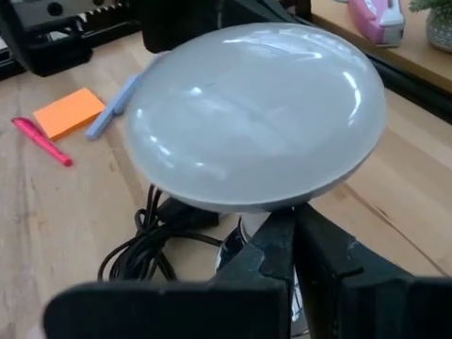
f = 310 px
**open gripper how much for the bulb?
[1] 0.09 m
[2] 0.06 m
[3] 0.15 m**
[1]

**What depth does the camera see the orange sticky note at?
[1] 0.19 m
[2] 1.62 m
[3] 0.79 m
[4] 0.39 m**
[4]

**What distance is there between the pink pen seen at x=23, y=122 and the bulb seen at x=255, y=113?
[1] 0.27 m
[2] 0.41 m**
[2]

